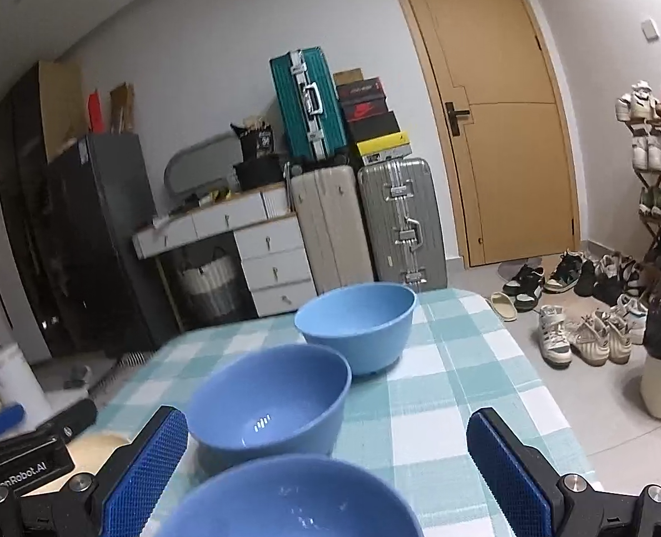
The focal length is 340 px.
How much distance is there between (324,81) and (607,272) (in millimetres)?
1667

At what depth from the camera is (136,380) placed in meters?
0.56

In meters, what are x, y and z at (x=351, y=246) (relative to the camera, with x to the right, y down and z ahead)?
(0.102, -0.106, 1.624)

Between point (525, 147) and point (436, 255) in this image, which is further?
point (525, 147)

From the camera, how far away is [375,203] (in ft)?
5.07

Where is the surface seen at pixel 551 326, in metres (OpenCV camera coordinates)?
(0.791, 0.181, 1.022)

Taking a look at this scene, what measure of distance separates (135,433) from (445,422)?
0.42 metres

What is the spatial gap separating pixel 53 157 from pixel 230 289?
1.58m

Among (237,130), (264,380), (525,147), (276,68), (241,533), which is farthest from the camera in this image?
(525,147)

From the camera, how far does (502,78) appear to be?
1719mm

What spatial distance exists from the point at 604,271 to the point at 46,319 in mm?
3740

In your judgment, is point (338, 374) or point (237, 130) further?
point (237, 130)

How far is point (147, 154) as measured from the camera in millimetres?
2060

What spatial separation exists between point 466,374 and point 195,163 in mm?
2073

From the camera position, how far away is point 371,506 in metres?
0.17

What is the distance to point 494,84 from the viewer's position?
5.708 feet

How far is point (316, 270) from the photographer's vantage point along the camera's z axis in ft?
5.51

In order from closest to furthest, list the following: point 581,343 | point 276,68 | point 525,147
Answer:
point 581,343 → point 276,68 → point 525,147

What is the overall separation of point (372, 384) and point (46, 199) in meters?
2.46

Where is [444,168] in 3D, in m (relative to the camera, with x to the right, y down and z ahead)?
(0.683, -0.622, 1.935)

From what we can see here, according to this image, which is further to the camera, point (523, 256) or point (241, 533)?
point (523, 256)

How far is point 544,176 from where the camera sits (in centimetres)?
186.0

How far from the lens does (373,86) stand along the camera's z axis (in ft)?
5.21
